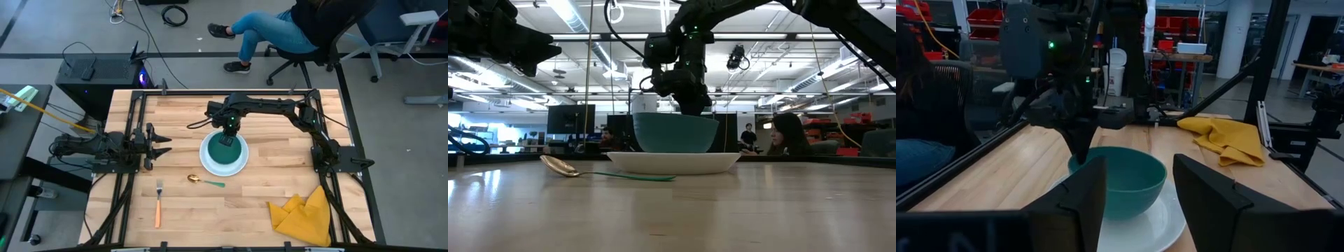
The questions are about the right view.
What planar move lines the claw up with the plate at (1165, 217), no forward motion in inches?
right by 2 inches, then down by 8 inches
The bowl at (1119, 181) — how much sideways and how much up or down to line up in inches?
left by 1 inch, then down by 7 inches
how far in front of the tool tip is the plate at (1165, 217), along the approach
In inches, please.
8 inches
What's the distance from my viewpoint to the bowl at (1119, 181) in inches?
16 inches
